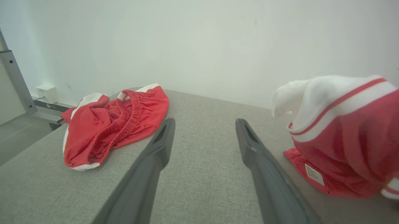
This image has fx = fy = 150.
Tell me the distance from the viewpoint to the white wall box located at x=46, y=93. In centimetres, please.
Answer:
About 79.5 centimetres from the camera.
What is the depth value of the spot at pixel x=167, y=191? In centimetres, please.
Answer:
Close to 20.4 centimetres.
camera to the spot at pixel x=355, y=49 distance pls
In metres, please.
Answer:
It's 0.509 metres away.
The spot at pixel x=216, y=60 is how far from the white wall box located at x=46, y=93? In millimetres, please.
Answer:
Around 922 millimetres.
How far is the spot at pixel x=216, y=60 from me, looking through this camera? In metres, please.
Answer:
0.605 metres.
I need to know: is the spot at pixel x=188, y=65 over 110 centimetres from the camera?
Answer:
no
